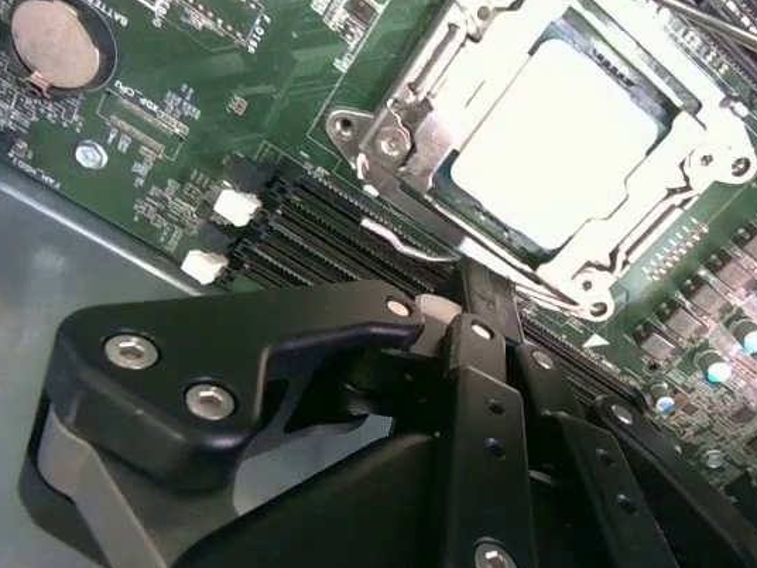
In this image, is the cpu narrower than 9 cm? Return a boolean.
True

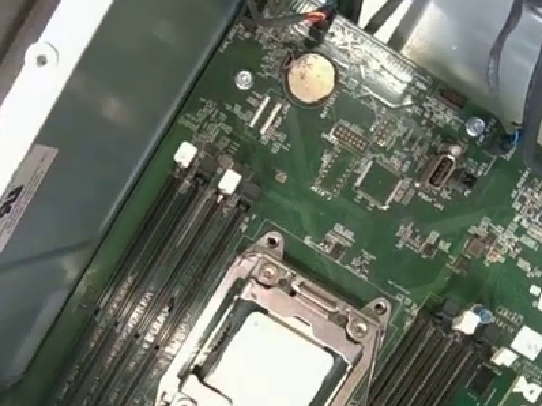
In this image, is the round silver coin battery narrower than 0.9 cm? Return a boolean.
False

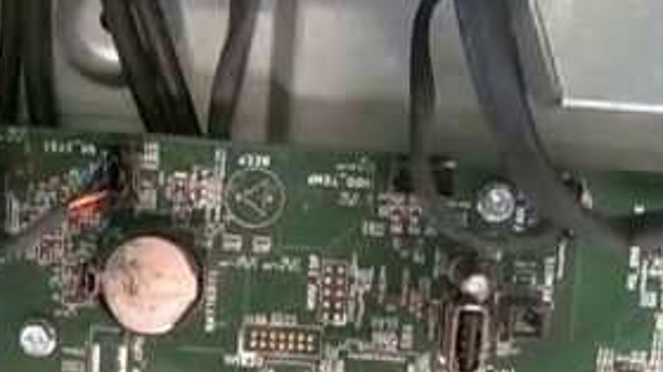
In this image, is the coin battery narrower than 1 cm? Return a boolean.
False

